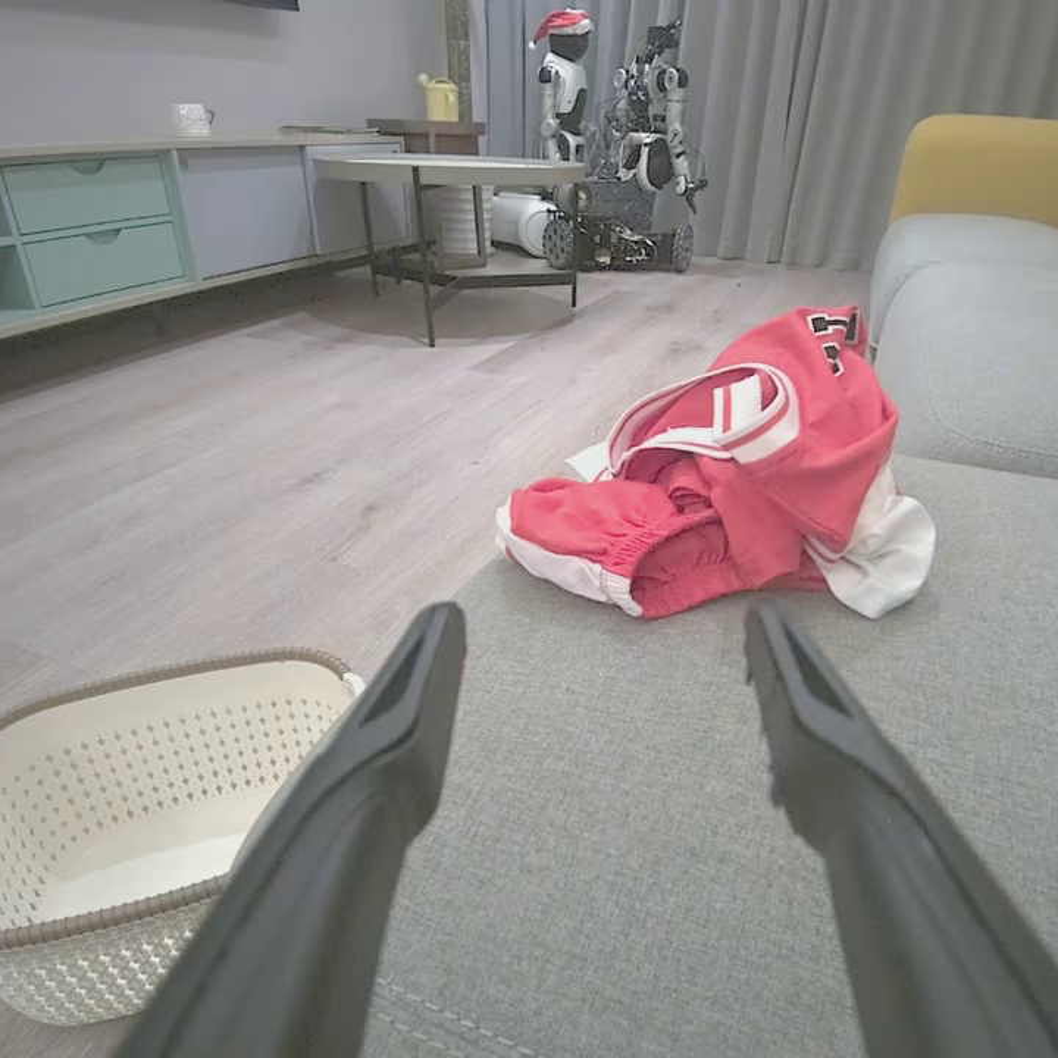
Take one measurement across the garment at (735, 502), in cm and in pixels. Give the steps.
True size ≈ 17.3 cm
Opposite edges: (542, 577), (891, 442)
Apparent size = sqrt((891 - 542)^2 + (577 - 442)^2) = 374 px
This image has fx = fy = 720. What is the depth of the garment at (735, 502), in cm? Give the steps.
Distance from the camera = focal length * true size / apparent size = 720 * 17.3 / 374 = 33.3 cm
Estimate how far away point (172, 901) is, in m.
0.43
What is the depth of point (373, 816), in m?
0.07
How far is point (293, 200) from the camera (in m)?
2.18
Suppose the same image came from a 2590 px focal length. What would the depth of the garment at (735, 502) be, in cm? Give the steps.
Distance from the camera = focal length * true size / apparent size = 2590 * 17.3 / 374 = 119.8 cm
